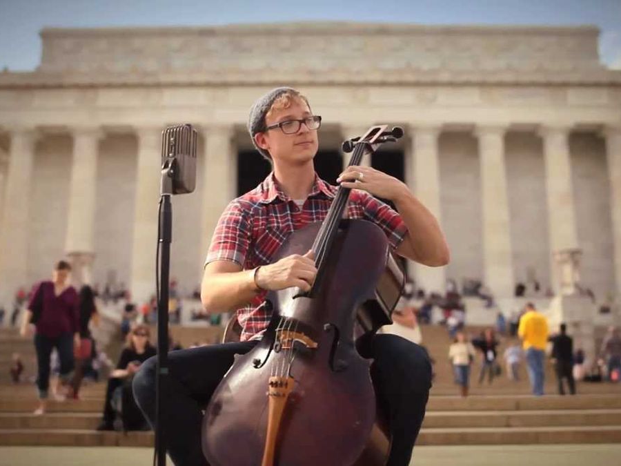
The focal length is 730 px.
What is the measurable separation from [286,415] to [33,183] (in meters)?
48.7

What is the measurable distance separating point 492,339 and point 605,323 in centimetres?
1382

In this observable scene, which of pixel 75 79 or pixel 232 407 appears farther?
pixel 75 79

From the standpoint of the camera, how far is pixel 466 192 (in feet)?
154

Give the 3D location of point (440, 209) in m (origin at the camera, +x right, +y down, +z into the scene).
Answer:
(7.83, -1.41, 44.04)

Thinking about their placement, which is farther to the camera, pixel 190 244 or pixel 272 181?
pixel 190 244

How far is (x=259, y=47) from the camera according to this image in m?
48.1

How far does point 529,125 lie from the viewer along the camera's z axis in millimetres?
44833

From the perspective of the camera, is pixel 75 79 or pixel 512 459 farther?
pixel 75 79

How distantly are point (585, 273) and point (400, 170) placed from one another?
13.8 m

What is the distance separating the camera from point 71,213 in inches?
1751

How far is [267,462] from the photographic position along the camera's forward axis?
8.57 feet

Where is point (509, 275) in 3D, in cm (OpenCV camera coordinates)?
(1162, 250, 4267)

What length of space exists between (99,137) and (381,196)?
44715mm

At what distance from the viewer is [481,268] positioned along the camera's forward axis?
46.1 metres

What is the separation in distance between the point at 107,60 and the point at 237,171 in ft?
36.6

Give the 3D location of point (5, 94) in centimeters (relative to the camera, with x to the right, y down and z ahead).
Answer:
(-1878, -855, 4554)

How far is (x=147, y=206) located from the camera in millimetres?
44059

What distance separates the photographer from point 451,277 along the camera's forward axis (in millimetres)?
45996

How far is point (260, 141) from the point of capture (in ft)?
12.3

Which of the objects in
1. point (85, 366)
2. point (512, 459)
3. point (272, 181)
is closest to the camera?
point (272, 181)

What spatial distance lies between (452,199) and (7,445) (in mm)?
40098

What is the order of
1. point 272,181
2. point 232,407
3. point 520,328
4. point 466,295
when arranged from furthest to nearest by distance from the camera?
1. point 466,295
2. point 520,328
3. point 272,181
4. point 232,407
